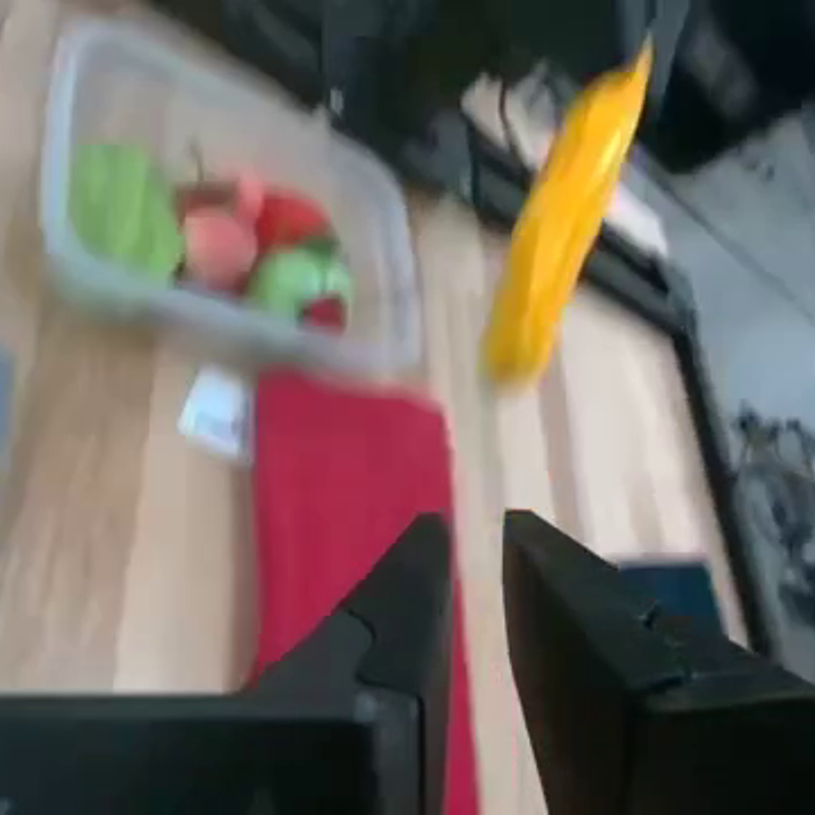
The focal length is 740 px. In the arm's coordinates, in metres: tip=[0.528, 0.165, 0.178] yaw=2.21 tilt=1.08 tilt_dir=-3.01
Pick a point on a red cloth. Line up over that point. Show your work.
Red cloth: at (349, 472)
Spot straight below the gripper: (42, 691)
Gap right in the image ≈ 0.107 m
Gap up in the image ≈ 0.106 m
Image right, in the arm's axes = (cos(yaw), sin(yaw)) = (cos(2.21), sin(2.21)) = (-0.597, 0.803)
Image up, in the arm's axes = (-sin(yaw), cos(yaw)) = (-0.803, -0.597)
Move = gap right × image right + gap up × image up = 0.107 × (-0.597, 0.803) + 0.106 × (-0.803, -0.597) = (-0.149, 0.023) m
Goal = tip + move = (0.528, 0.165) + (-0.149, 0.023) = (0.379, 0.188) m
Distance to move = √((-0.149)² + 0.023²) = 0.151 m
Lined up to begin with (within 0.02 m)? 0.151 ≥ 0.02, so no
